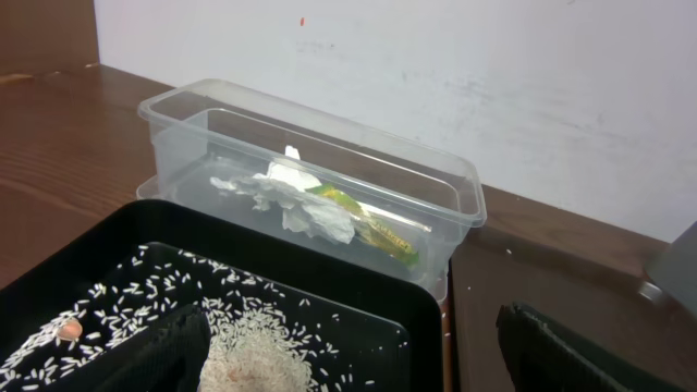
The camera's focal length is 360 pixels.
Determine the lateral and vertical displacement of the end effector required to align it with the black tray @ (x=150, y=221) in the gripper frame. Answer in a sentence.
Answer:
The gripper should go 176 mm to the left and 84 mm down.
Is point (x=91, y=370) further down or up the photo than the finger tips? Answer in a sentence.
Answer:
In the photo, point (x=91, y=370) appears further down.
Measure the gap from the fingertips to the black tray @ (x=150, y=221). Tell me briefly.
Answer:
Something like 277 mm.
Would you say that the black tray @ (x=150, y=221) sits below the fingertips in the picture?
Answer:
No.
